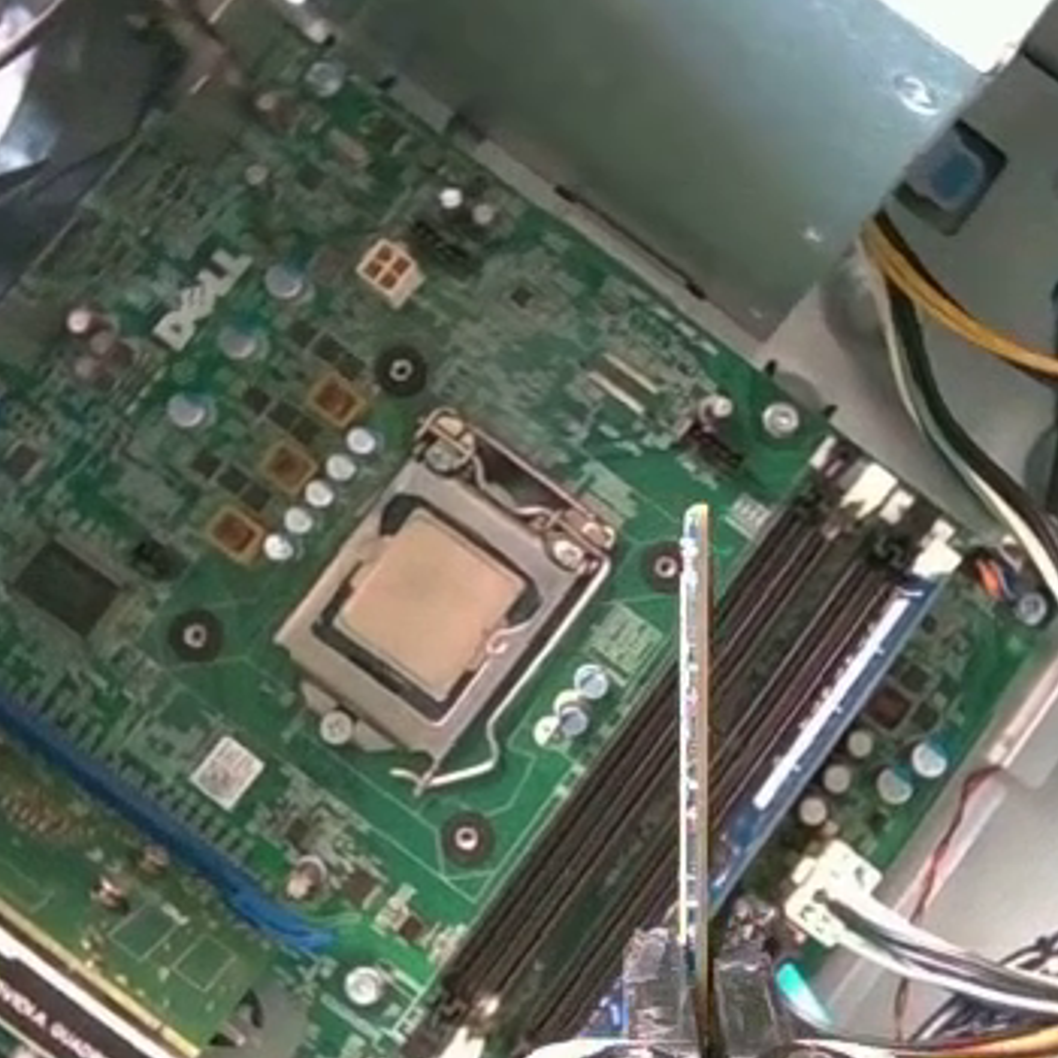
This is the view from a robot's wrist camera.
Input: For a 3.7 centimetres opening, is the CPU socket at <470, 566> narrow enough?
Output: no
Input: how far away is the CPU socket at <470, 566> from the camera in this shot
(Unit: cm)
Output: 26.7
